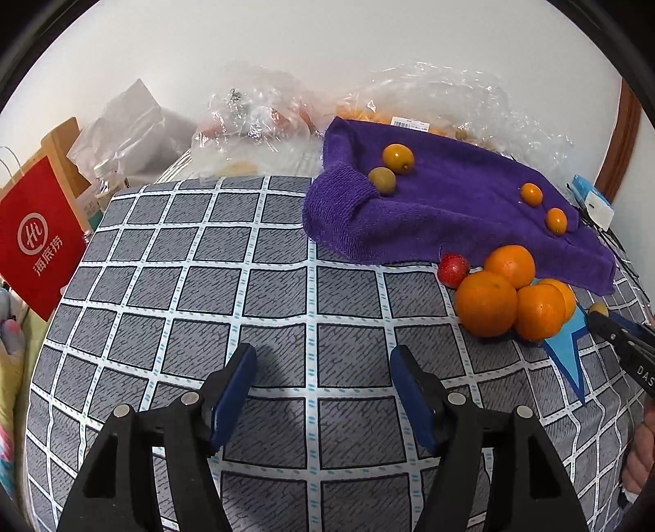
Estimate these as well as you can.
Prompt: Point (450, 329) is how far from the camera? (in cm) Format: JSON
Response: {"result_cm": 13.2}

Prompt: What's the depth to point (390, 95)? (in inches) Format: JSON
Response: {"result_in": 11.8}

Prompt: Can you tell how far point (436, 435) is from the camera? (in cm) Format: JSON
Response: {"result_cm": 6.0}

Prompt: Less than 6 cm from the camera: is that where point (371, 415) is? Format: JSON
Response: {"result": false}

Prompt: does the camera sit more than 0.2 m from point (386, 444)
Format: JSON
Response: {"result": false}

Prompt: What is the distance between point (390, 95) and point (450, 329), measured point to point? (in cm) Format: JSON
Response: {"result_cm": 36.1}

